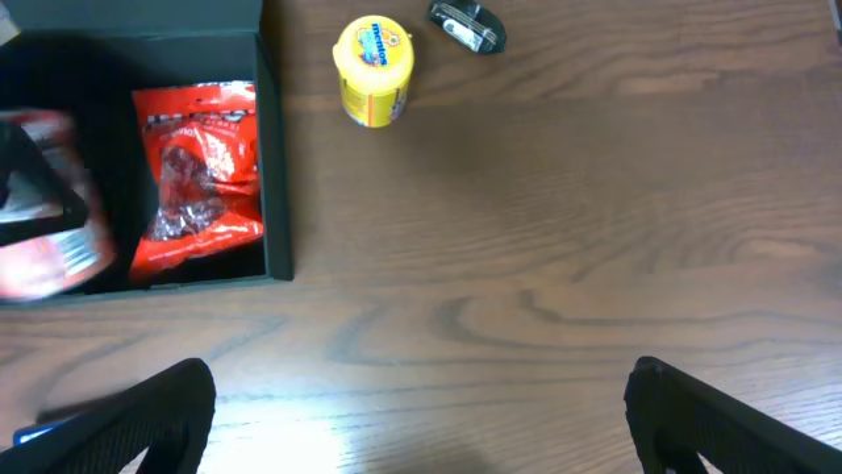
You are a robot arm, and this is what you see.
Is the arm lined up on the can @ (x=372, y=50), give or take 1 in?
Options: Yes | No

No

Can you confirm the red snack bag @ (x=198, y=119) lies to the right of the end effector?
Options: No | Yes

No

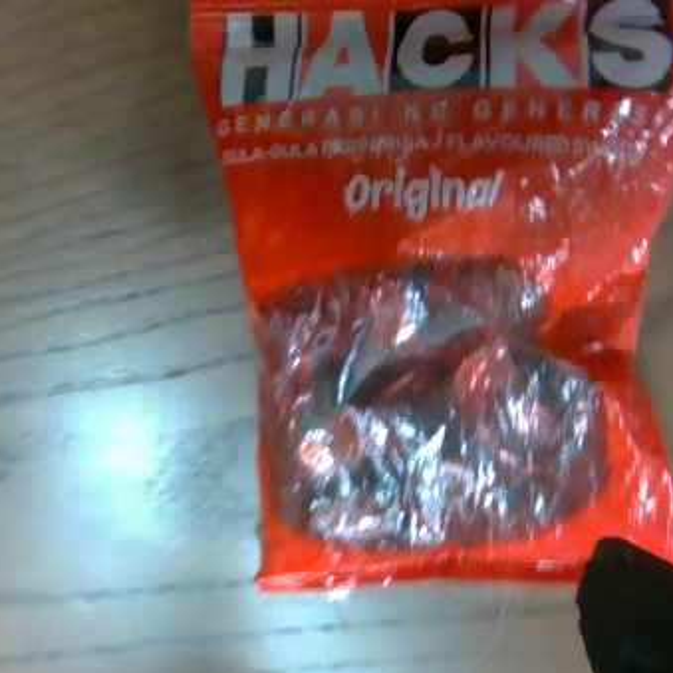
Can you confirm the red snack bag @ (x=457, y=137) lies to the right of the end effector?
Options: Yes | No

Yes

